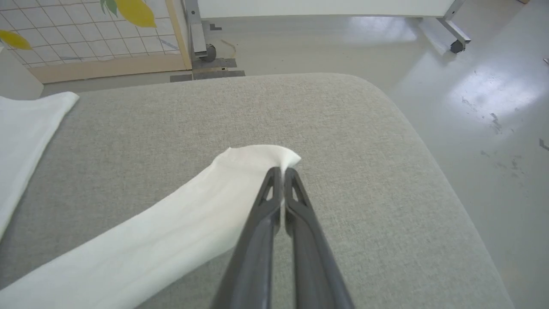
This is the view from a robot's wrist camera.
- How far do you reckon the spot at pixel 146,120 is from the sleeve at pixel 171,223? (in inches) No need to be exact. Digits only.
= 5
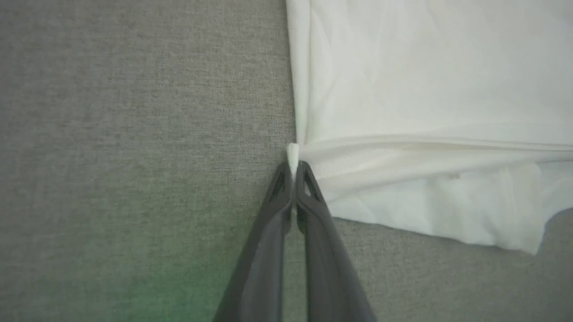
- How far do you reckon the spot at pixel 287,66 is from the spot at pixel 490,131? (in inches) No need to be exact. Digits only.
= 6
